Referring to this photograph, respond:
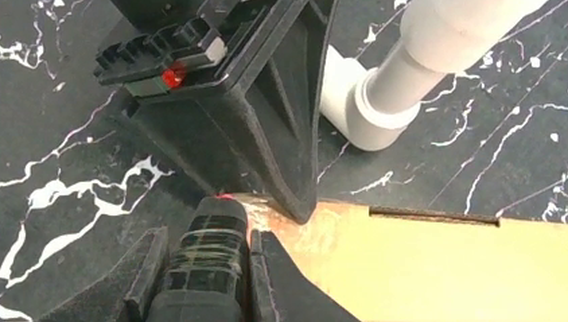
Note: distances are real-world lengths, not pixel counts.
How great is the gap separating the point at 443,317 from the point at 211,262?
0.523 ft

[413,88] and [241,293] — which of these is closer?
[241,293]

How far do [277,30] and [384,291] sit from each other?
11.9 cm

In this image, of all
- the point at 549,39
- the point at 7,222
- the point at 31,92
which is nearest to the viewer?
the point at 7,222

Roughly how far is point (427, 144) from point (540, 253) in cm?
9.9

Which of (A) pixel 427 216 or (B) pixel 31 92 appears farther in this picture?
(B) pixel 31 92

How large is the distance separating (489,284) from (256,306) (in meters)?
0.19

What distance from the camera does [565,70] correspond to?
0.37 m

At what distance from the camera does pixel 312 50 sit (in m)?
0.25

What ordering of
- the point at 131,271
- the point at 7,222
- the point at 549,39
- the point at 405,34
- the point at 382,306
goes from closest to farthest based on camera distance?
the point at 131,271 < the point at 405,34 < the point at 382,306 < the point at 7,222 < the point at 549,39

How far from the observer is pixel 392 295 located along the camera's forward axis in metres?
0.25

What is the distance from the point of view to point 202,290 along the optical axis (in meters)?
0.11

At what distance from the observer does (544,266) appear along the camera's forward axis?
0.26 meters

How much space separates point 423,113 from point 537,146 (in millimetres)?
70

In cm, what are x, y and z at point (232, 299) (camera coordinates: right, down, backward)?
(-1.0, 2.6, -10.8)

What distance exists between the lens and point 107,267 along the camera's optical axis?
300 millimetres

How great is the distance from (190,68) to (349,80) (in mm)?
125

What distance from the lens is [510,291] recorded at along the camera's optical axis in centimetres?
25.8

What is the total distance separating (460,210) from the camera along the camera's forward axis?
0.34 meters

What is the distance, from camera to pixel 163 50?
0.21 m

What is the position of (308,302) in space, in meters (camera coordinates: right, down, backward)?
(0.004, 0.023, -0.095)

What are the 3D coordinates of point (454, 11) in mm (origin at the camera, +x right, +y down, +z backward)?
(55, -48, -195)

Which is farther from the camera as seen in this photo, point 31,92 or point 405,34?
point 31,92
